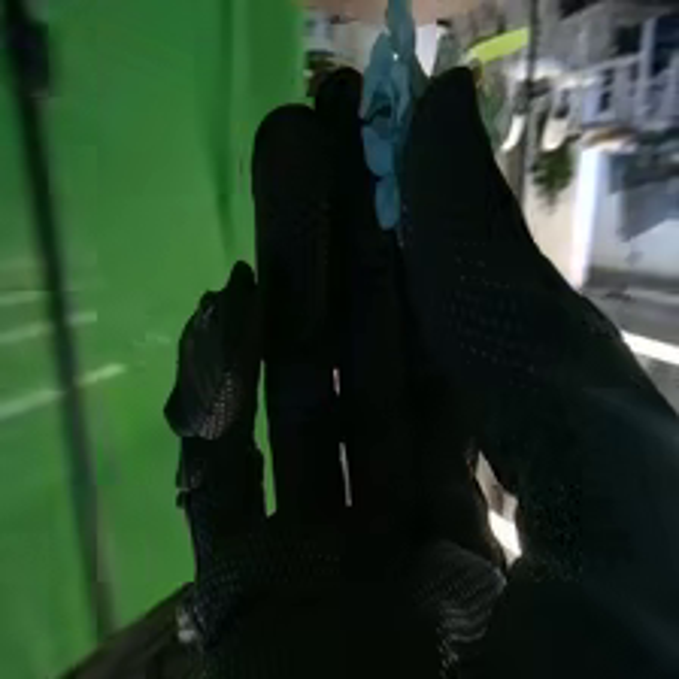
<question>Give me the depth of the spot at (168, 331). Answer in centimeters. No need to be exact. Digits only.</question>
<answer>119</answer>
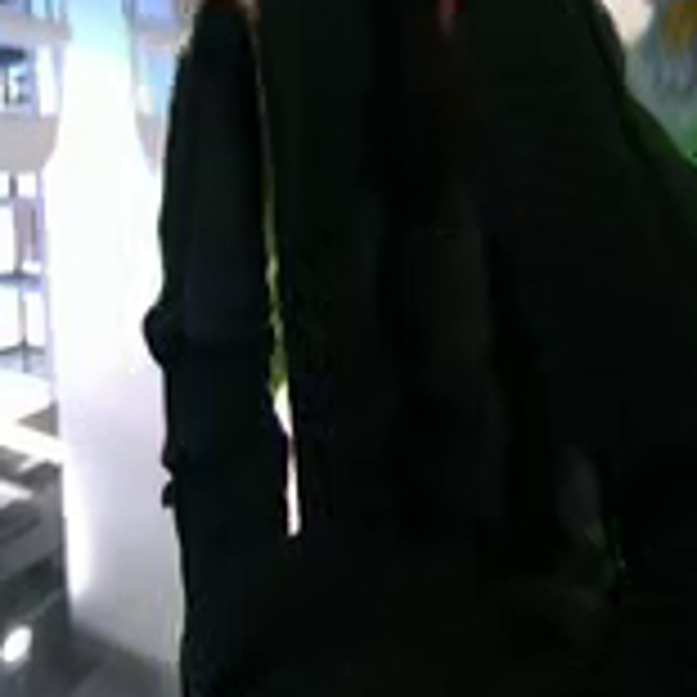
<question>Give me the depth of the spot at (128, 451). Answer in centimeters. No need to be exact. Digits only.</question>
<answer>308</answer>
